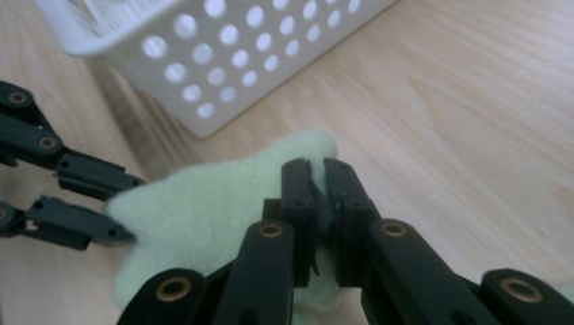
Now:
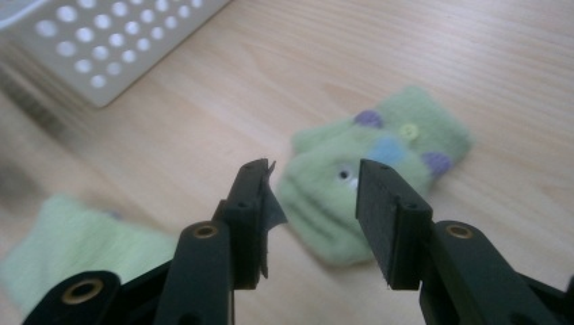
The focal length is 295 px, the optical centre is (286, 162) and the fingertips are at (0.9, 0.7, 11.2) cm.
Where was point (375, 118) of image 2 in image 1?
out of view
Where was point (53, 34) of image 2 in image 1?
[162, 55]
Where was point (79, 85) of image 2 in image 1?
[182, 116]
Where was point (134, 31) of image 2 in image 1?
[264, 47]
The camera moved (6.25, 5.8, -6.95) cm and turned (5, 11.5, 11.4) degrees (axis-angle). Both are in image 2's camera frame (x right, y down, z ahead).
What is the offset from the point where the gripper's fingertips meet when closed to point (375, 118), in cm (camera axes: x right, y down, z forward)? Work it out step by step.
In image 1: out of view, so can't triangulate
Depth by eye ≈ 17.5 cm
Right of the camera = (x - centre x) · depth / focal length = (375 - 286) · 17.5 / 295 = 5.3 cm
Down from the camera = (y - centre y) · depth / focal length = (118 - 162) · 17.5 / 295 = -2.6 cm
From the fingertips = (right, down, depth) - fingertips = (5.3, -2.6, 17.5) - (0.9, 0.7, 11.2) = (4.4, -3.3, 6.3) cm
Is that point where the fingertips would close? no
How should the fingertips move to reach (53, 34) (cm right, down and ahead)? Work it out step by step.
In image 1: (162, 55)
Lens distortion: small
Corrected for the turn = (162, 55) rotated by (-5, -11.5, -11.4) degrees = (71, 107)
Parallax in y = 107 - 34 = 73 px
Pixels from centre = 107 - 162 = -55 px
Depth = (focal length · move down - pixels from centre · move ahead) / parallax = (295 · 5.8 - (-55) · (-6.95)) / 73 = (1711 - 382.25) / 73 = 1328.75 / 73 = 18.2 cm
Right of the camera ≈ -14.5 cm
Down from the camera ≈ -8.0 cm
From the fingertips = (right, down, depth) - fingertips = (-14.5, -8.0, 18.2) - (0.9, 0.7, 11.2) = (-15.4, -8.7, 7.0) cm
Is that point where the fingertips would close? no
